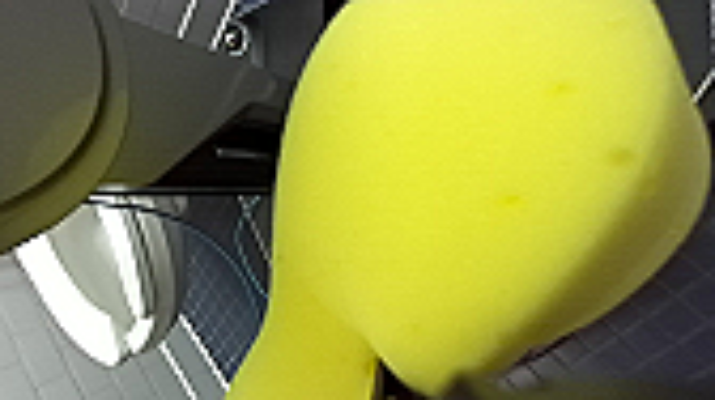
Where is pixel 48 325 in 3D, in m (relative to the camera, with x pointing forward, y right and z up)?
(1.006, -0.815, -0.334)

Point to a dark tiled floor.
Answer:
[661, 321]

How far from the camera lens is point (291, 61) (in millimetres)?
583

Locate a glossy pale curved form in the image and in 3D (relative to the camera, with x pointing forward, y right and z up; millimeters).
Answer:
(95, 278), at (728, -496, -149)

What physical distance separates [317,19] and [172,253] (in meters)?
0.433

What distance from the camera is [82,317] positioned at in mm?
697

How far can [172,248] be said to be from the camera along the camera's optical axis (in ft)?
1.966

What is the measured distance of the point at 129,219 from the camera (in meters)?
0.569

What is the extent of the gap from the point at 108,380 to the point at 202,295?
30.8 cm

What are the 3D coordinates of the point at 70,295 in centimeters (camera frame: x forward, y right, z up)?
(70.6, -53.0, -17.7)

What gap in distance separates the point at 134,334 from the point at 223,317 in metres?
0.498

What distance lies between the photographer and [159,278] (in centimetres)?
59.4

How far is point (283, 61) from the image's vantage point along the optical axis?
0.591 meters

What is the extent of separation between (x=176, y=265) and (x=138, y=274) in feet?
0.190

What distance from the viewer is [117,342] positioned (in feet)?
2.134

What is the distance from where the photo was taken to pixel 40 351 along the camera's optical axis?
95.9 centimetres
